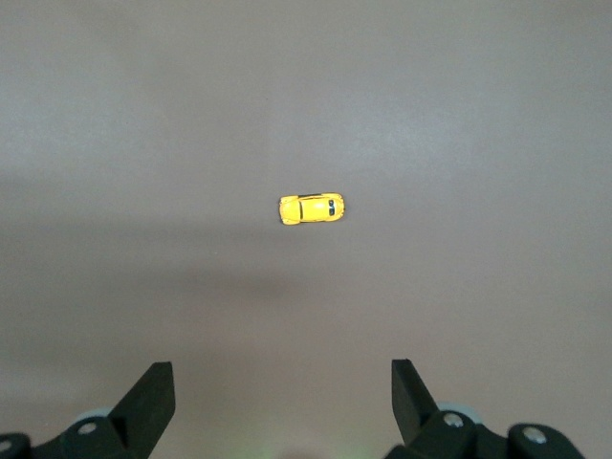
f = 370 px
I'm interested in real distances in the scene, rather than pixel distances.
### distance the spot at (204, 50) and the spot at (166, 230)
About 31.2 centimetres.

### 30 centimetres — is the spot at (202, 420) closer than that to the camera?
No.

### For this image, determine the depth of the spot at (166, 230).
About 65.3 centimetres.

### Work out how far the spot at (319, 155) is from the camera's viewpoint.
About 61.7 centimetres.

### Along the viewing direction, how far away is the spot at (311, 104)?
About 60.7 centimetres.

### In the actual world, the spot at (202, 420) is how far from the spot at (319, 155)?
About 54.1 centimetres.

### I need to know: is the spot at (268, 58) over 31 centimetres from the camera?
Yes.

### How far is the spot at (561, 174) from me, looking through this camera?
About 59.5 centimetres.

